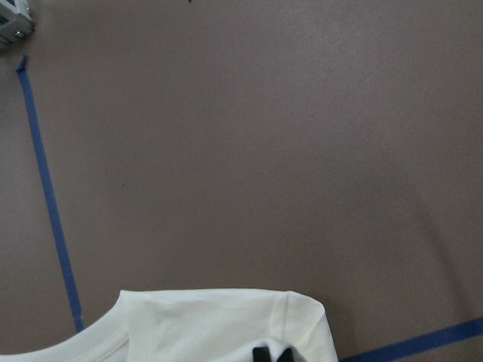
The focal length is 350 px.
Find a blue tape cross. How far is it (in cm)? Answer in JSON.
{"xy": [69, 282], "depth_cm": 30.7}
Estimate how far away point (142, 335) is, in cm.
27.9
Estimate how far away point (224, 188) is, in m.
0.286
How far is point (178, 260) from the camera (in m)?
0.286
